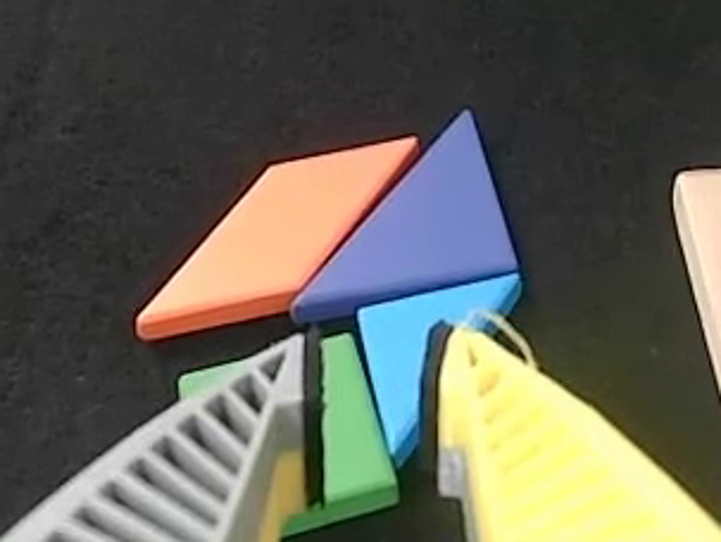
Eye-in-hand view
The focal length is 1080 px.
Compute the norm of the vector from the dark blue triangle located at (422, 246) to the green square located at (346, 438). Give it in cm. A rough figure will do.
Answer: The Euclidean distance from the dark blue triangle located at (422, 246) to the green square located at (346, 438) measures 5 centimeters.
Estimate depth: the dark blue triangle located at (422, 246). Give it in cm. A rough figure will do.
Answer: In camera coordinates, the dark blue triangle located at (422, 246) has a depth of 22 centimeters.
Compute the depth of the green square located at (346, 438) in camera coordinates. Give it in cm. A rough figure will do.
Answer: The green square located at (346, 438) is at a depth of 20 centimeters.
Depth of the point at (541, 412) from the viewer? Give it in cm. A rough figure will do.
Answer: The distance between the lens and the point at (541, 412) is 12 centimeters.
How much is the distance from the orange parallelogram located at (274, 241) to the point at (703, 353)? Give it in cm. A rough figure will do.
Answer: The estimated distance from the point at (703, 353) to the orange parallelogram located at (274, 241) is 9 centimeters.
Estimate how far from the lens the point at (719, 177) is. Give it in cm. A rough figure will do.
Answer: The distance between the lens and the point at (719, 177) is 23 centimeters.
What is the depth value of the orange parallelogram located at (274, 241)? Give it in cm. A rough figure will do.
Answer: The scene depth at the orange parallelogram located at (274, 241) is 23 centimeters.
Let me check the distance from the point at (541, 412) to the point at (719, 177). Give it in cm. A rough figure will do.
Answer: distance from the point at (541, 412) to the point at (719, 177) is roughly 13 centimeters
